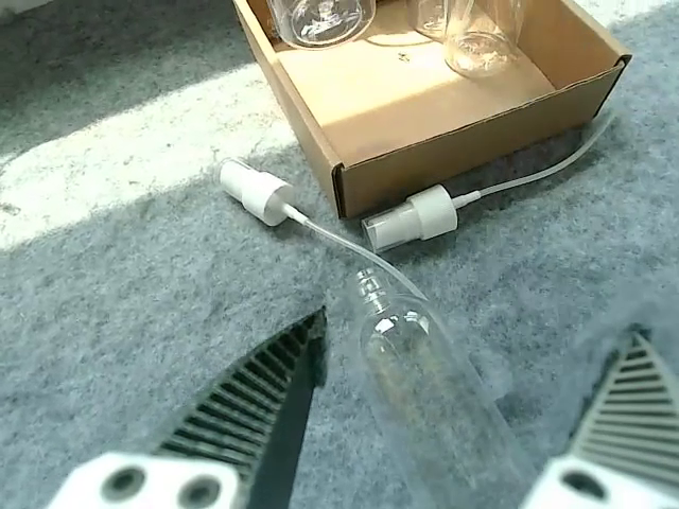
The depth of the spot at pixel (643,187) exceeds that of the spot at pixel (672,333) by 0.034 m.
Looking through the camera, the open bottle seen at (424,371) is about 0.206 m away.
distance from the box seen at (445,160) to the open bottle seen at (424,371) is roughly 0.100 m
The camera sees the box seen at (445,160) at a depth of 0.232 m.
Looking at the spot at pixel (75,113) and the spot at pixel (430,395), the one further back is the spot at pixel (75,113).
